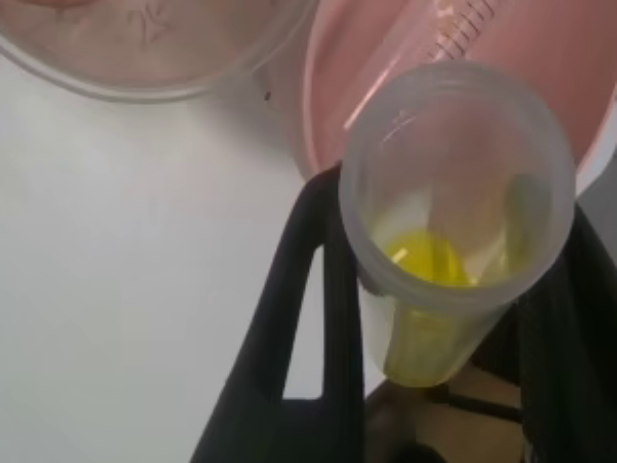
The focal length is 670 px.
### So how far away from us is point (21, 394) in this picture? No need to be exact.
Its depth is about 27 cm.

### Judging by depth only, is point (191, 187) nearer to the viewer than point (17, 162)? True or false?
false

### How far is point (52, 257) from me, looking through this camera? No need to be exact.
I'd say 26 cm.

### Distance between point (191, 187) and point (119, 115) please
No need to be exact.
4 cm

